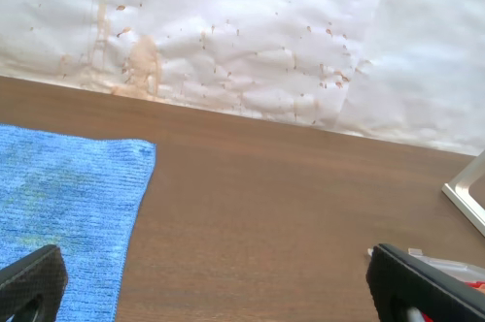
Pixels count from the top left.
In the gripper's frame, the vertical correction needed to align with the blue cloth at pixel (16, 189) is 4.7 inches down.
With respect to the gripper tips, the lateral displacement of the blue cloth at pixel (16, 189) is 8.8 inches to the left.
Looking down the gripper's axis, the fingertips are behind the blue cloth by 7.9 inches.
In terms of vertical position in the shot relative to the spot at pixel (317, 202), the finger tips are further down.
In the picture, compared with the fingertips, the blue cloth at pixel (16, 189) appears higher.
